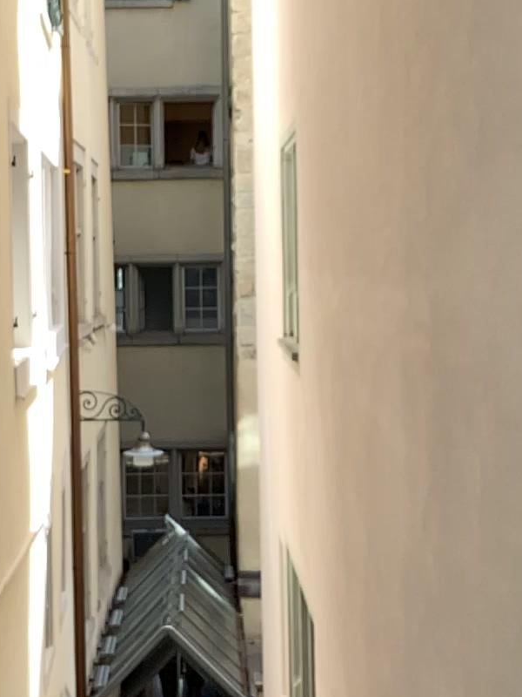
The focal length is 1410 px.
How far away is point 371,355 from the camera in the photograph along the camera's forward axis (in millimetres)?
4320

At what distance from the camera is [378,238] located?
4.23 m

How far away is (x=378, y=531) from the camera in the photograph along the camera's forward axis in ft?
13.6

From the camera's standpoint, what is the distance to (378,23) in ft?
14.0

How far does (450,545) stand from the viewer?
340 cm

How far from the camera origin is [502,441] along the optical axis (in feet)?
9.12

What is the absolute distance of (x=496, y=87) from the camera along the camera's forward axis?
2812mm
